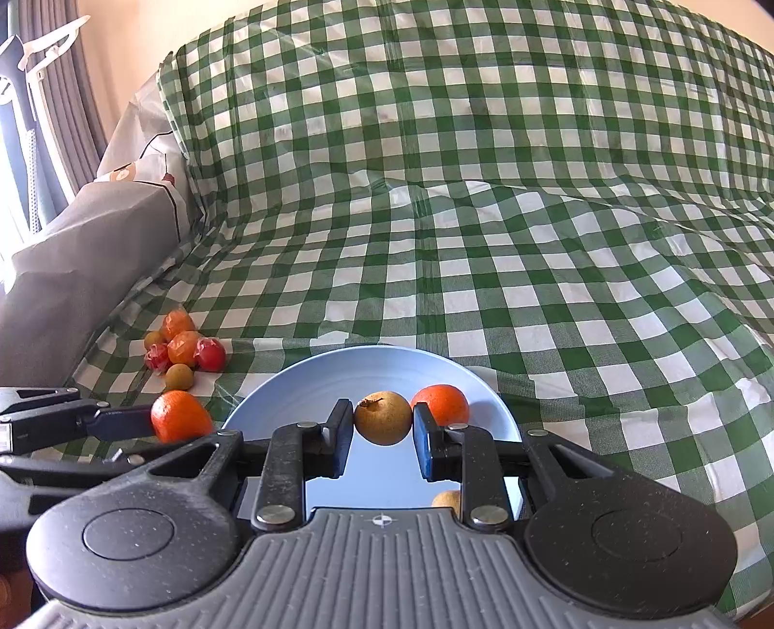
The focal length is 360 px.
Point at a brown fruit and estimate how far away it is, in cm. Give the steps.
Location: (382, 413)
Endpoints: (383, 391), (383, 445)
Size in pixels = 445 - 391 = 54 px
Physical size ≈ 2.3 cm
Distance = focal length · physical size / size in pixels = 360 · 2.3 / 54 = 15.3 cm
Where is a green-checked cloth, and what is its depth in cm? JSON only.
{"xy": [530, 193], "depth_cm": 45.6}
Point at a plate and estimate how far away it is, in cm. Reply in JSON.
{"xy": [380, 477], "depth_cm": 22.1}
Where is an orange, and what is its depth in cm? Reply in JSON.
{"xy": [178, 418], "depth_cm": 15.7}
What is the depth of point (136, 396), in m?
0.307
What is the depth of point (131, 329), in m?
0.395
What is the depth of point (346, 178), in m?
0.559
